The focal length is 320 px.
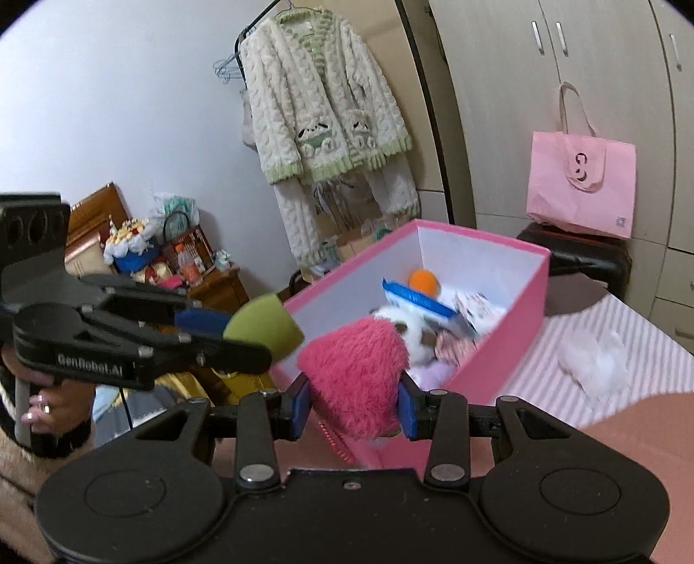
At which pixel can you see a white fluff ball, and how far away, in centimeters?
(594, 360), 25.7 centimeters

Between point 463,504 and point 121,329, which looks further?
point 121,329

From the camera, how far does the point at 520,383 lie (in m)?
0.313

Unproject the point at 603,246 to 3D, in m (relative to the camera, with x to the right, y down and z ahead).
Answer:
(0.674, -0.162, 0.658)

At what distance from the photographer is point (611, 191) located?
0.582 meters

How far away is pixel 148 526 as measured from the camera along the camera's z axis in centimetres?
3.5

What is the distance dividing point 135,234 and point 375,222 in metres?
0.975

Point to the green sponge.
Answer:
(264, 326)

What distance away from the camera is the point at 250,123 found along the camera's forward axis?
130.9 centimetres

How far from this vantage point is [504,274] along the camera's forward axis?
377 mm

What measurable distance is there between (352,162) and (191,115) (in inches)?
33.79

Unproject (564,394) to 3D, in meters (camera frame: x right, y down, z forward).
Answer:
(0.228, 0.092, 0.282)

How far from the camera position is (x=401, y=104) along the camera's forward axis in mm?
1073

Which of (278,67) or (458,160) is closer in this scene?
(278,67)

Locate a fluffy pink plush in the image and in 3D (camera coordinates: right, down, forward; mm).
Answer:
(354, 383), at (1, 30, 127)

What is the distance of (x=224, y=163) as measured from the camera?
1373mm

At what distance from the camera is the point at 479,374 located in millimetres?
249

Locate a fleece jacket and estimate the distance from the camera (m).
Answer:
(325, 108), 0.923 m

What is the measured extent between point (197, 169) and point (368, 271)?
130.0 centimetres

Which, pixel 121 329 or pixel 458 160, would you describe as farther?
pixel 458 160

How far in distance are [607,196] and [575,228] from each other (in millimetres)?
138

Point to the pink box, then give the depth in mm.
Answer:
(512, 321), 269 mm
